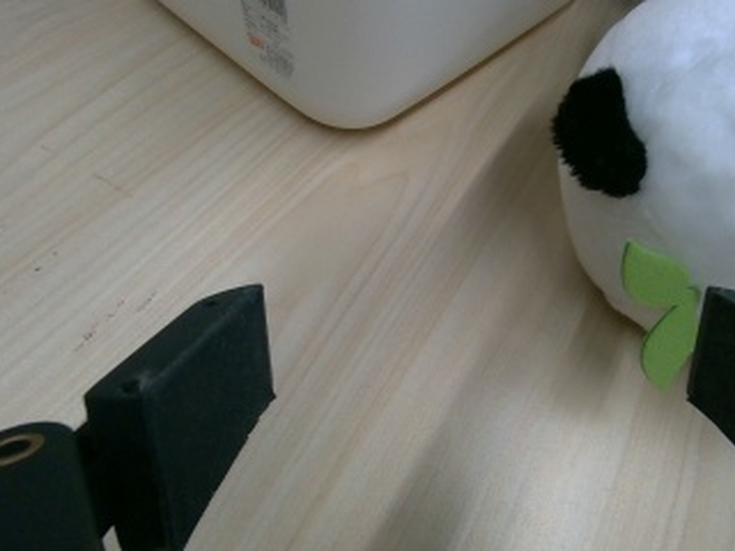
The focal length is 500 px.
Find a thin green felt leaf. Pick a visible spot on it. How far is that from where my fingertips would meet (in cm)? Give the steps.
Where the fingertips would meet: pixel (481, 304), depth ≈ 11.2 cm
Thin green felt leaf: pixel (653, 274), depth ≈ 15.2 cm
Forward = object depth - fingertip depth = 15.2 - 11.2 = 4.0 cm
Right of the fingertips ≈ 5.6 cm
Down from the fingertips ≈ -0.7 cm
Total distance = √(forward² + right² + down²) = √(4.0² + 5.6² + (-0.7)²) = 6.9 cm
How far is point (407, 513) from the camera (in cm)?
15.9
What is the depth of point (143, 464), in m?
0.062
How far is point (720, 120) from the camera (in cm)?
13.6
